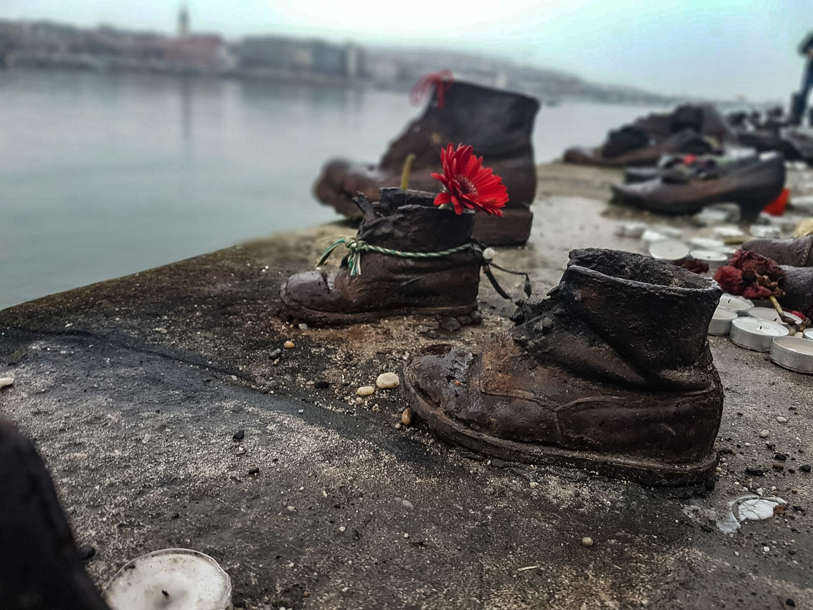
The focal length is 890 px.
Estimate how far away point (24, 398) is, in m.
0.471
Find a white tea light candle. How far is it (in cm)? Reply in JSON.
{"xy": [772, 315], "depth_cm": 63.5}
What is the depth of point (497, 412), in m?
0.444
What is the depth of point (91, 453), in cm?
42.9
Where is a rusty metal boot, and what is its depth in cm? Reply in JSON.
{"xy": [589, 376], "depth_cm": 43.7}
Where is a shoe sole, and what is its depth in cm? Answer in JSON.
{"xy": [557, 453], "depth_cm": 43.6}
